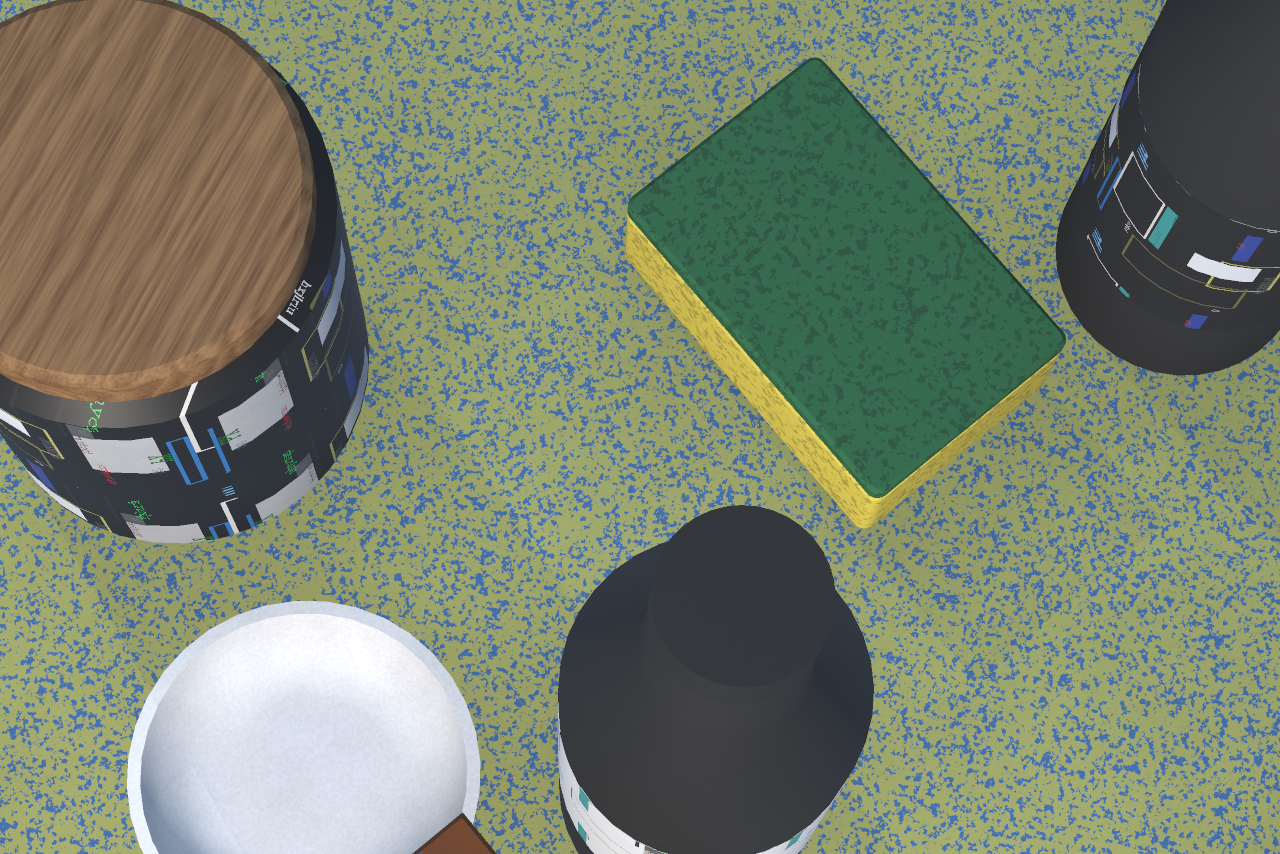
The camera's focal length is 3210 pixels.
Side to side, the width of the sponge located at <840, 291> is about 0.066 metres.
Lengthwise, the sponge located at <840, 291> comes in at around 0.093 metres.
